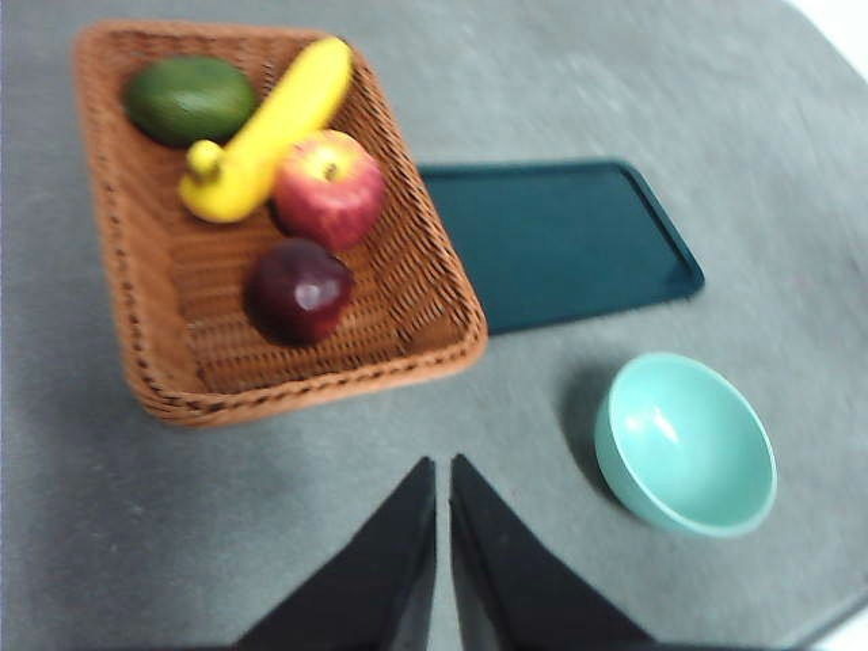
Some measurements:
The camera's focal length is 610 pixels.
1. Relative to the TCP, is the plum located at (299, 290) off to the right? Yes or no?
no
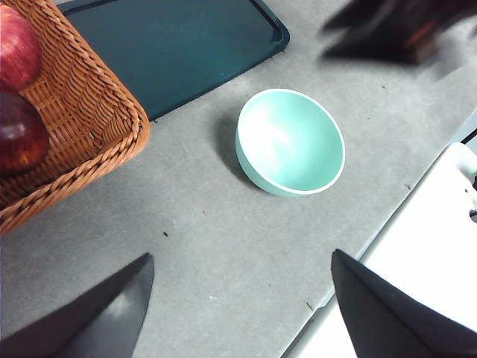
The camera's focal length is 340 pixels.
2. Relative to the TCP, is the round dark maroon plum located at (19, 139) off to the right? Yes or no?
no
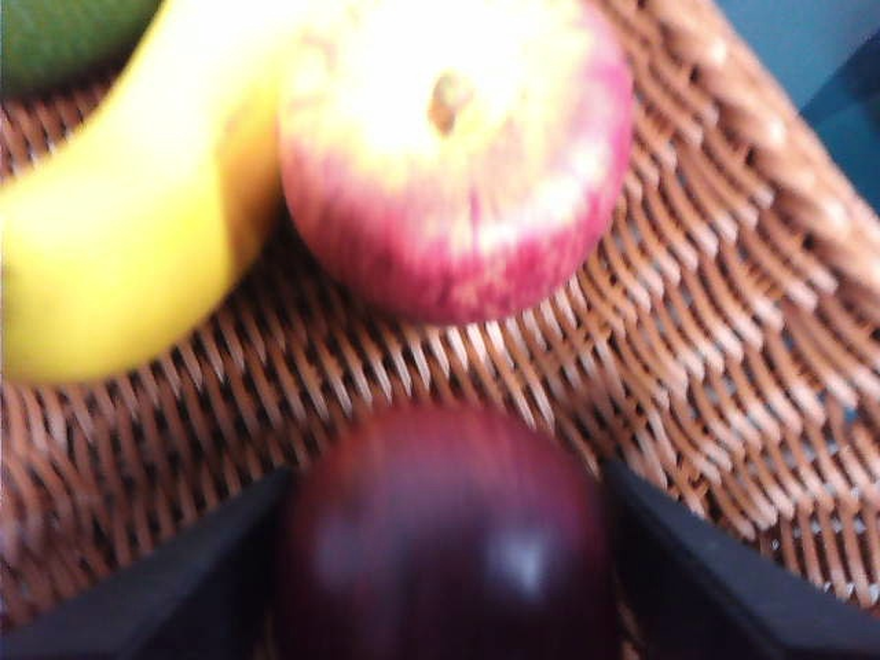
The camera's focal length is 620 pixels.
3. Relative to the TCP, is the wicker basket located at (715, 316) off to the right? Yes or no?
yes
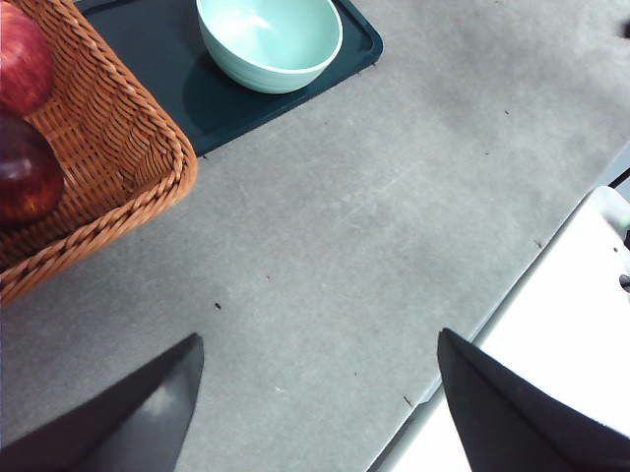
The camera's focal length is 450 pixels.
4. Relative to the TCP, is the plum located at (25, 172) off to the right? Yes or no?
no
